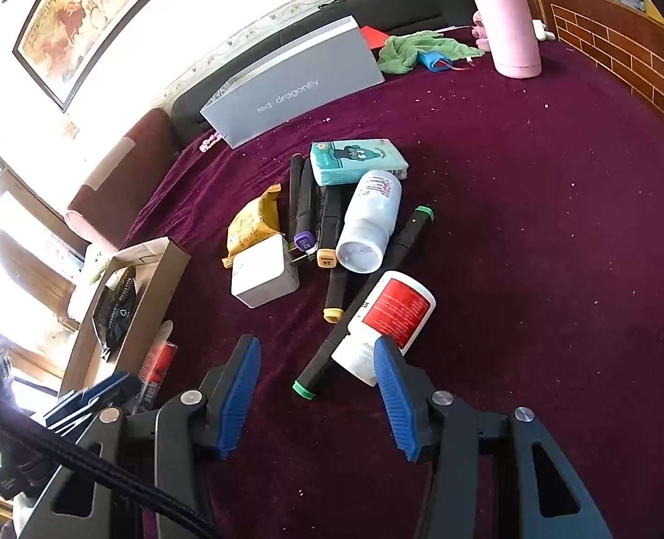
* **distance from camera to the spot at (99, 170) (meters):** 1.052
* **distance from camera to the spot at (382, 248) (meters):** 0.170
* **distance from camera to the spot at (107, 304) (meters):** 0.278
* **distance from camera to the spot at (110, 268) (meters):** 0.371
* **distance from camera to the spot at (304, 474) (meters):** 0.135
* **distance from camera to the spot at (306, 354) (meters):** 0.182
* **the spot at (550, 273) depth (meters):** 0.135
